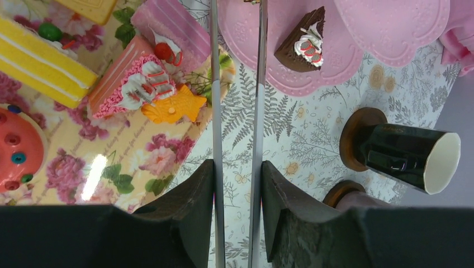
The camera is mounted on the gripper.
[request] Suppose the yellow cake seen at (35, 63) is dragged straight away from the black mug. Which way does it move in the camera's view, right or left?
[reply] Left.
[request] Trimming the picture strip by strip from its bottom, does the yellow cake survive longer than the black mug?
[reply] Yes.
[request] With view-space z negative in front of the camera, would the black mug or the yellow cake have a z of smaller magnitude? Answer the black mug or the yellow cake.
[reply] The yellow cake.
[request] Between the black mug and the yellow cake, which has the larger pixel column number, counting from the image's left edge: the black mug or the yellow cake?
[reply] The black mug.
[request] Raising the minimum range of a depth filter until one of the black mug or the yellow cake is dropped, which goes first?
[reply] The yellow cake.
